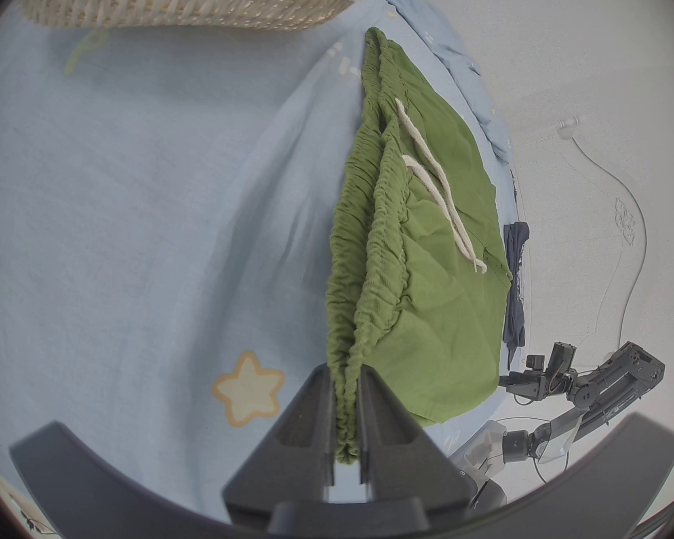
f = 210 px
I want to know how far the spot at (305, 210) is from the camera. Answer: 11.3 cm
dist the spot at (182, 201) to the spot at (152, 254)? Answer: 2.5 cm
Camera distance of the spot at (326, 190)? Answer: 12.3 cm
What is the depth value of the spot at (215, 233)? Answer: 8.4 cm
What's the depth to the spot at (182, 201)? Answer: 7.4 cm
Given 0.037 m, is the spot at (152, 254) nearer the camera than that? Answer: no
